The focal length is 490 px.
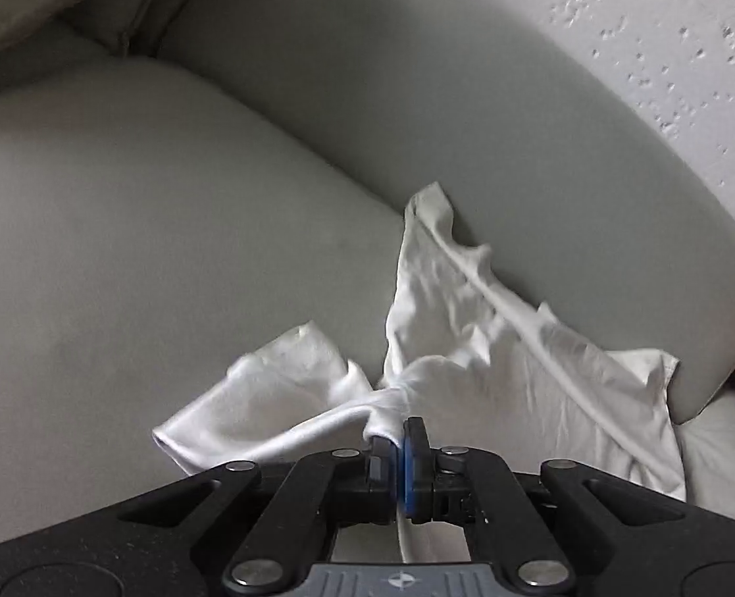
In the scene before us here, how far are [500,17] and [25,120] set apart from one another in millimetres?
489

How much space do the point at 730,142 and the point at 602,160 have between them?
9.78 inches

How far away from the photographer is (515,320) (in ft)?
1.493

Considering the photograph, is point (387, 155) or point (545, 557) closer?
point (545, 557)

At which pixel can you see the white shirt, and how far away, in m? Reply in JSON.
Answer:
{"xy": [465, 336], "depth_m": 0.414}

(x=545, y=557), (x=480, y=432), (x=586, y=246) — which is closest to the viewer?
(x=545, y=557)

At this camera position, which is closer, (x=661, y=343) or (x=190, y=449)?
(x=190, y=449)

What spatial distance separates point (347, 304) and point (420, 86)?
11.10 inches

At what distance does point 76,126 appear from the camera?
0.334 meters

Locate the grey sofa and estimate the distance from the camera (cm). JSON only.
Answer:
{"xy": [103, 257], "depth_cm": 26.9}

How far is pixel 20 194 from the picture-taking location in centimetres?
25.8

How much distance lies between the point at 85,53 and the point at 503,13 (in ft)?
1.546

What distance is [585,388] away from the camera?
1.470 ft

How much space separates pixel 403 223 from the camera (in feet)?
1.630

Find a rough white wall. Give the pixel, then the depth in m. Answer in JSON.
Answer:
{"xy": [696, 13], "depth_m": 0.453}

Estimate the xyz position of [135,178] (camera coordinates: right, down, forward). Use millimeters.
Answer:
(-174, -90, 332)

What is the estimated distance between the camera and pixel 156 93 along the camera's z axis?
432mm

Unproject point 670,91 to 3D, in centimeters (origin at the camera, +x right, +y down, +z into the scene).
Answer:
(40.0, -28.4, 52.4)

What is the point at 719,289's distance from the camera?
1.645 ft

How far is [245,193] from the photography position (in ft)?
1.288
